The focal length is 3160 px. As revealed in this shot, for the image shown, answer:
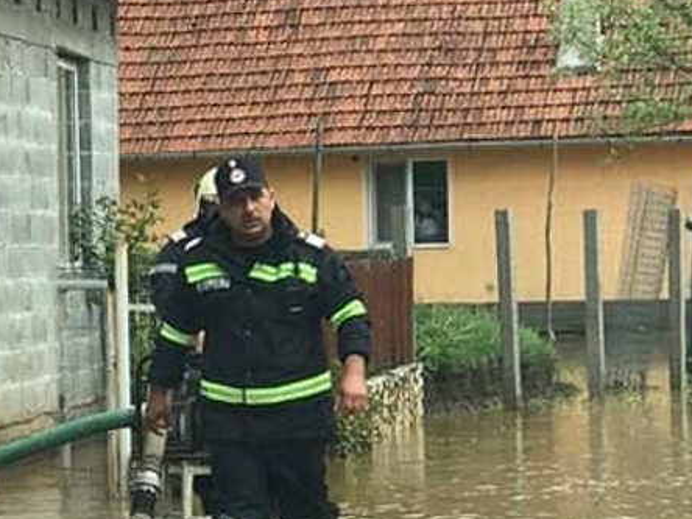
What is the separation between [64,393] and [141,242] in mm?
1635

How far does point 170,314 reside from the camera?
1326 centimetres

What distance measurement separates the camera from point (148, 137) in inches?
1780

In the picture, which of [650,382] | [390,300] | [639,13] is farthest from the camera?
[639,13]

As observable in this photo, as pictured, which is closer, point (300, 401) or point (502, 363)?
point (300, 401)

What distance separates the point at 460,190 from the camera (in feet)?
148

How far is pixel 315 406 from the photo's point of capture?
1317 cm

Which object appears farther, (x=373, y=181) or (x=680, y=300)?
(x=373, y=181)

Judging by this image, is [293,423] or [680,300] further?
[680,300]

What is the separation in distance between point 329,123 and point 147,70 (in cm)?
336

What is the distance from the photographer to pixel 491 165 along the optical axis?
44.8m

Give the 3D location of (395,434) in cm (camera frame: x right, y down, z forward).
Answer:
(37, 131, 2370)

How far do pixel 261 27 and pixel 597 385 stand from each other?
19813 millimetres

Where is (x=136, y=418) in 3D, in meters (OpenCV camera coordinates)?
(-1.04, 0.79, 15.62)

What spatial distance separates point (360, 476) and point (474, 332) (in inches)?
347

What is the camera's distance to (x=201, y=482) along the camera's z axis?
15.8 metres

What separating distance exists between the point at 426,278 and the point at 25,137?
23403mm

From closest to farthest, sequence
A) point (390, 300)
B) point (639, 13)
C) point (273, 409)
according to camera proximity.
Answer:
point (273, 409)
point (390, 300)
point (639, 13)

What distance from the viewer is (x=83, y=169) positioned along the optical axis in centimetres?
2488

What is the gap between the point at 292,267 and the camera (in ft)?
42.9

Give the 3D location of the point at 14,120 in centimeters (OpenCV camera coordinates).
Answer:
(-233, -98, 2216)

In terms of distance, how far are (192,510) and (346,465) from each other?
487 centimetres

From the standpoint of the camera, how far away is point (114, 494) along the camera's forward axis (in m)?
18.6
